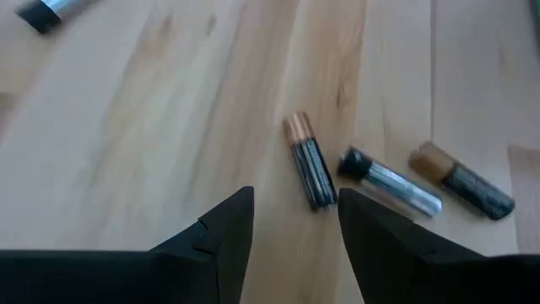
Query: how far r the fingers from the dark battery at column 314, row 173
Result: 2.4 centimeters
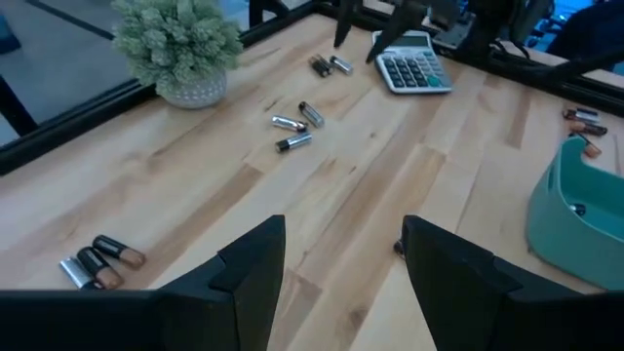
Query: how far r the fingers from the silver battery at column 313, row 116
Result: 36.4 centimeters
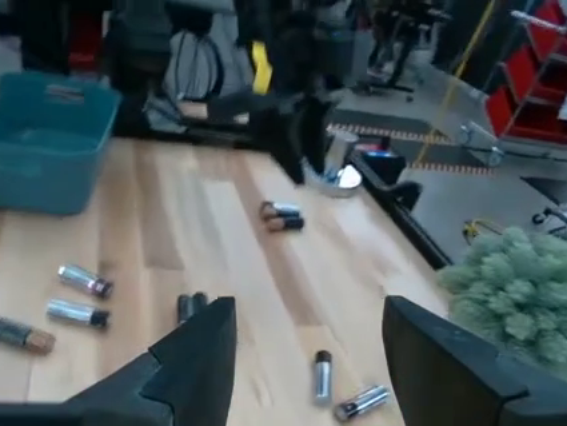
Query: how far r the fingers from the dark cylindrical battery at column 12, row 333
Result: 29.1 centimeters
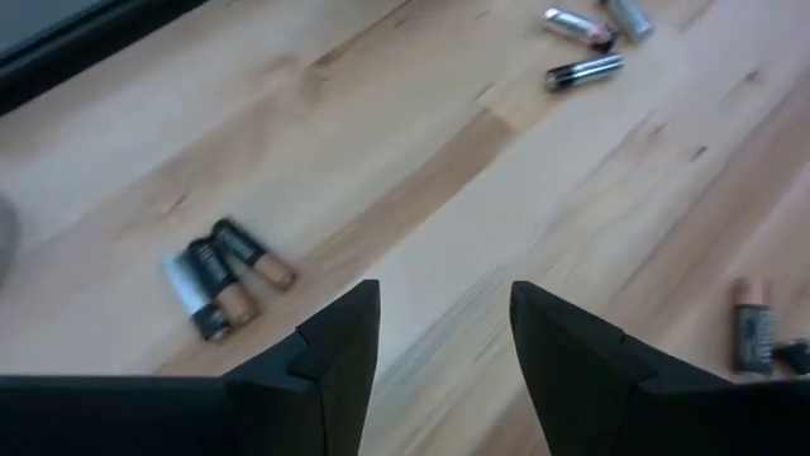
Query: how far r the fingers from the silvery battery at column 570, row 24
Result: 25.0 centimeters
